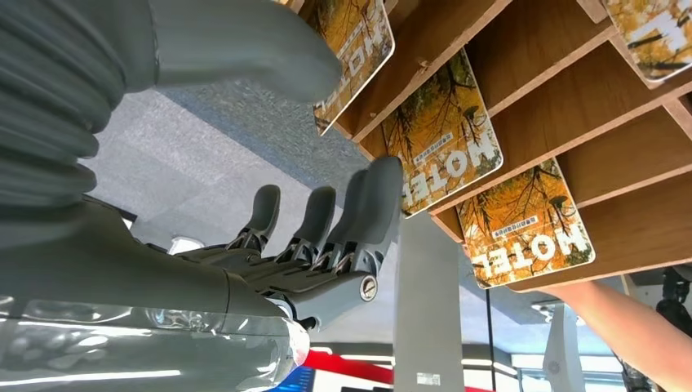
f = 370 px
As the crow flies, the surface at <209, 91> to the surface at <574, 211> is 111.6 cm.
The depth of the surface at <226, 90> is 107.9 cm.
The depth of the surface at <209, 91> exceeds that of the surface at <392, 146> by 91.9 cm.
Between the surface at <392, 146> and the surface at <226, 90>, the distance is 102.8 cm.
The surface at <574, 211> is at a depth of 13.5 cm.
The estimated depth of the surface at <485, 276> from the camera is 16.4 cm.
Along the camera's viewing axis, the surface at <281, 105> is 113.8 cm out.
